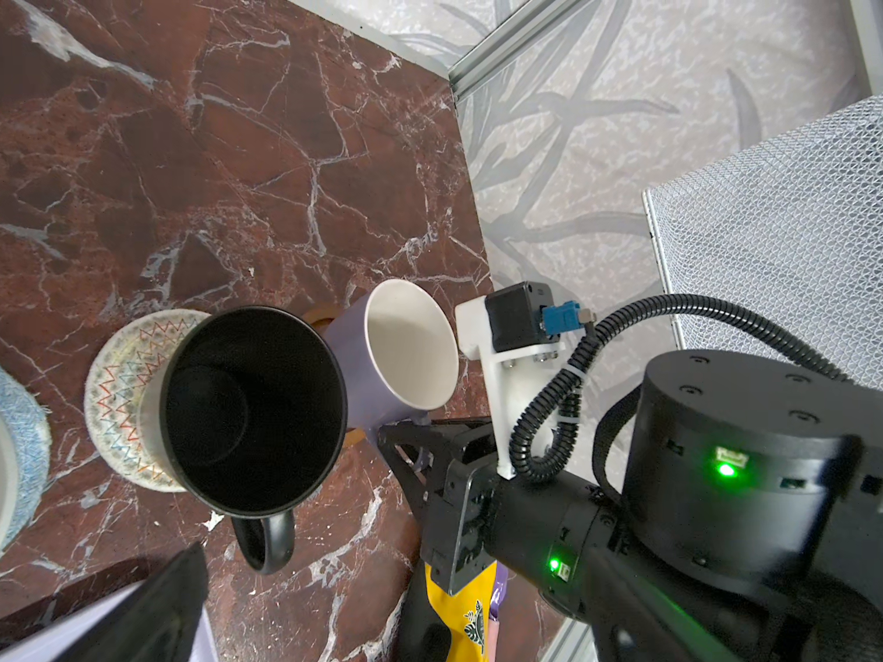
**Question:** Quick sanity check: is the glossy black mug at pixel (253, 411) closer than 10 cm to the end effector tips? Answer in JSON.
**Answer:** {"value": false}

